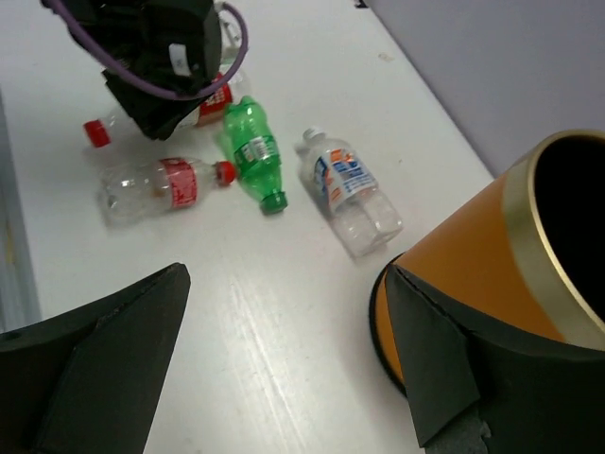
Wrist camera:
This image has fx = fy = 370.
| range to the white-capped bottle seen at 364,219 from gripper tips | 35.0 cm |
